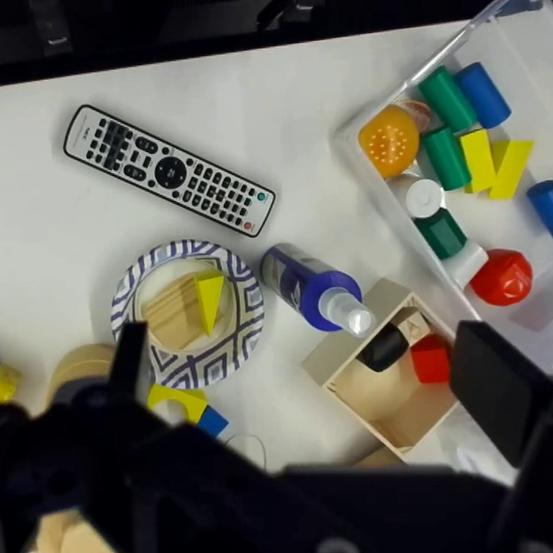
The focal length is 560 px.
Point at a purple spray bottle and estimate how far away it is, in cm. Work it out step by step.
Pixel: (307, 285)
Endpoints: (303, 318), (330, 266)
Size in pixels = √((330 - 303)² + (318 - 266)²) = 59 px
Real size ≈ 4.9 cm
Depth = focal length · real size / size in pixels = 560 · 4.9 / 59 = 46.5 cm
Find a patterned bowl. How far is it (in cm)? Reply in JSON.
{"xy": [188, 250], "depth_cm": 54.6}
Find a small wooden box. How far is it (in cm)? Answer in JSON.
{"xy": [392, 384], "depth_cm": 64.3}
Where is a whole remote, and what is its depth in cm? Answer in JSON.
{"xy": [170, 170], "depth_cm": 54.0}
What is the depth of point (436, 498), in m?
0.089
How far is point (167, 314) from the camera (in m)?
0.574
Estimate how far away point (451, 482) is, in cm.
9.3
